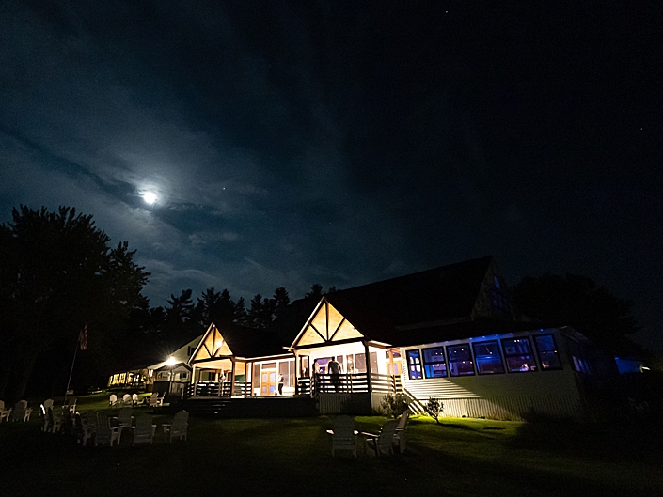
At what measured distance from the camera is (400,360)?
23.9 metres

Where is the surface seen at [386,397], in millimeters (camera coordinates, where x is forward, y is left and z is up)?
(21356, -2891, -8332)

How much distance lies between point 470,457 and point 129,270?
32.6m

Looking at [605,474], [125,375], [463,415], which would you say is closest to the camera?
[605,474]

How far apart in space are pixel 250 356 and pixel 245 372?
171cm

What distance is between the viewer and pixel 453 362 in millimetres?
21809

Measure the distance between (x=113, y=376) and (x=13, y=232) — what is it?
99.6ft

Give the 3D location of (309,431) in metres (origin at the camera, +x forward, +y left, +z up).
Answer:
(14.68, 0.89, -7.18)

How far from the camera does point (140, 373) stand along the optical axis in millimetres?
46191

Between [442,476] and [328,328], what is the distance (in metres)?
15.9

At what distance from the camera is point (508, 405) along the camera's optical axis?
63.8ft

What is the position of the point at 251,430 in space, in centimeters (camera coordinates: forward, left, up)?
(1516, 329, -751)

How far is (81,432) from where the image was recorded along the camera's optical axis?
11894 millimetres

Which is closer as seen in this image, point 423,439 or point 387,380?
point 423,439

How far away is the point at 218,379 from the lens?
97.5 feet

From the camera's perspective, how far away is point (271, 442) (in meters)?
12.5

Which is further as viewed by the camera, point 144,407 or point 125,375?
point 125,375

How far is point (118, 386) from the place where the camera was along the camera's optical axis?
4790cm

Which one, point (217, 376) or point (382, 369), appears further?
point (217, 376)

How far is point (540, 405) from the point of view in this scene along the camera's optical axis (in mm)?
18775

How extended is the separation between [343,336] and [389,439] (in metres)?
12.6

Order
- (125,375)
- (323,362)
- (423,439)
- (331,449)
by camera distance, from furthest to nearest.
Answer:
(125,375) > (323,362) > (423,439) > (331,449)

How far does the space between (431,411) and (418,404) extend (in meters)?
1.87
